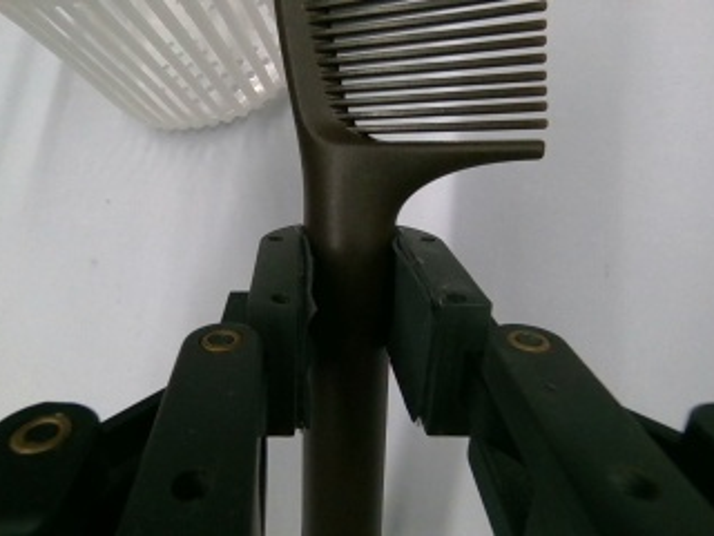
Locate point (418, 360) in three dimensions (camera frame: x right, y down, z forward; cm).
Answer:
(1.0, 1.6, 8.3)

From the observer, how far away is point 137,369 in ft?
0.577

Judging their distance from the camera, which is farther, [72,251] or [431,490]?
[72,251]

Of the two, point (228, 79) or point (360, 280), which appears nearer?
point (360, 280)

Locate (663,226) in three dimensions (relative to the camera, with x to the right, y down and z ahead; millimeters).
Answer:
(95, -13, 158)

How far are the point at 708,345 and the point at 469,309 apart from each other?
0.111 meters

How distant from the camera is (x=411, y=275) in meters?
0.087

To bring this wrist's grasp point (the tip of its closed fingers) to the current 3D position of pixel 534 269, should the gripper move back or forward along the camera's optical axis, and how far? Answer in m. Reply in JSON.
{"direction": "forward", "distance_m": 0.048}

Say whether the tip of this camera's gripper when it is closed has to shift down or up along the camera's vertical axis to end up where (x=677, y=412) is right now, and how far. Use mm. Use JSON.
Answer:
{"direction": "down", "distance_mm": 34}

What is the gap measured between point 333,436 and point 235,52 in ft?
0.400

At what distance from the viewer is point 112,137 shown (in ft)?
0.673

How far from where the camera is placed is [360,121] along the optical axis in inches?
3.75

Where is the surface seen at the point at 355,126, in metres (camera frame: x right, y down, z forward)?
(0.000, -0.028, 0.095)

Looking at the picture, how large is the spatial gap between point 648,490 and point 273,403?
0.166 feet

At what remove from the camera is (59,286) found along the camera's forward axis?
0.191m

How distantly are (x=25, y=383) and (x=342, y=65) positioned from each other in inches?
7.08

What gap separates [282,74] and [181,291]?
9.0 cm

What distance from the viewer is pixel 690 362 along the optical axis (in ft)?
0.485

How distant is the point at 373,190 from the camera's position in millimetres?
94

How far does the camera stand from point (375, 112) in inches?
3.73

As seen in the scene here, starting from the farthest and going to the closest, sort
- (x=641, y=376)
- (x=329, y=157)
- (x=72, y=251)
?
(x=72, y=251)
(x=641, y=376)
(x=329, y=157)

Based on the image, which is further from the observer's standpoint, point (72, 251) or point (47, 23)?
point (72, 251)

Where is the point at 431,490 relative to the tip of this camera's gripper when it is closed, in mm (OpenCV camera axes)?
(22, 61, 37)

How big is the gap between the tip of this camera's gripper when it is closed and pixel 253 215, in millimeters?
86

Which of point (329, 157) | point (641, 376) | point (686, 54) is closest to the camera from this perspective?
point (329, 157)

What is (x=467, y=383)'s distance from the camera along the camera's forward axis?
0.266 ft
